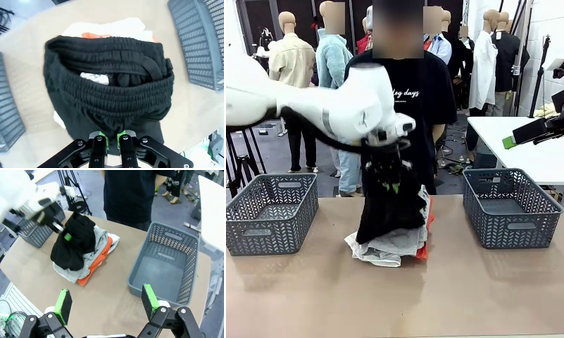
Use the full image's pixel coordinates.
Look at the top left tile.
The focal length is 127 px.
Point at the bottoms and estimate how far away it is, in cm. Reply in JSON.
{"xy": [112, 95], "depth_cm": 10.5}
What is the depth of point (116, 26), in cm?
26.1
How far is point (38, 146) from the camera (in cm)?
33.9
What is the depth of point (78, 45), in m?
0.116
